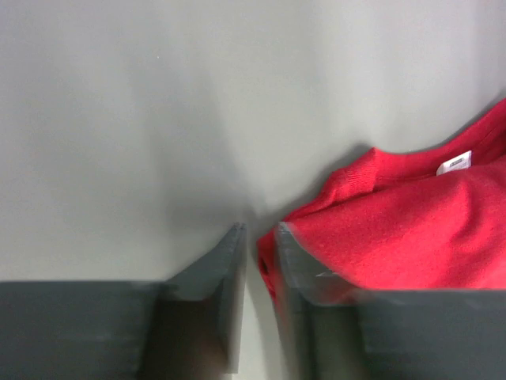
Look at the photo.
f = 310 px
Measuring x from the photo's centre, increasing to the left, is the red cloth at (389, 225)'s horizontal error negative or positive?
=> negative
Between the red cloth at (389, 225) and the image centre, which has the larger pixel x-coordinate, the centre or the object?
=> the object
